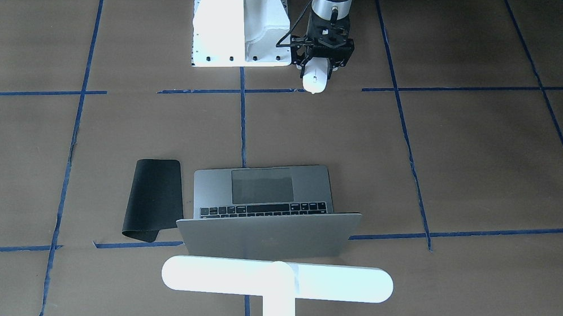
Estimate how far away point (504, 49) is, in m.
1.096
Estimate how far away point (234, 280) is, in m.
0.467
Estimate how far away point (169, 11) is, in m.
1.106
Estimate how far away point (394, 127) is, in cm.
97.2
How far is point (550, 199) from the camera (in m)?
0.910
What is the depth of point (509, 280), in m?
0.824
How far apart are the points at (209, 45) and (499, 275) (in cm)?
88.9
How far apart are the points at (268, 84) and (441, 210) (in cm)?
52.2
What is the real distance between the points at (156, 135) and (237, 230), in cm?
40.3
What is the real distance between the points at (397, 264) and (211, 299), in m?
0.395
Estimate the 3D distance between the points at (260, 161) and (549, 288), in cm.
67.4
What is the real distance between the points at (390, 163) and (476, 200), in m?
0.209
